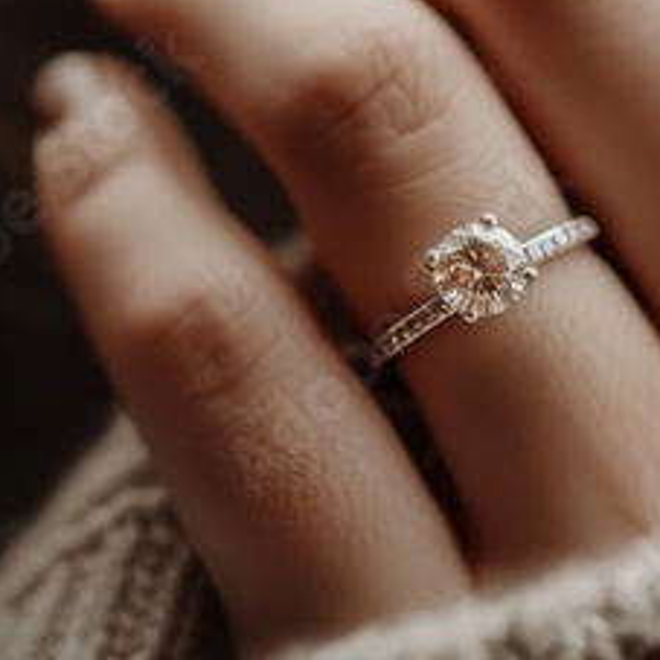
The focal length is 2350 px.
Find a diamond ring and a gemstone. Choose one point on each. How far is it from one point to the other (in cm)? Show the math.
Diamond ring: at (481, 274), depth ≈ 16.9 cm
Gemstone: at (478, 271), depth ≈ 16.9 cm
Gap in the image plane ≈ 0.0 cm
Depth gap = 16.9 − 16.9 = 0.0 cm
Distance = √(gap in the image plane² + depth gap²) = √(0.0² + 0.0²) = 0.0 cm
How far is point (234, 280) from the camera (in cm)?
17.6
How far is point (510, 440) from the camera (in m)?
0.172
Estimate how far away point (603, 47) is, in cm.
17.7
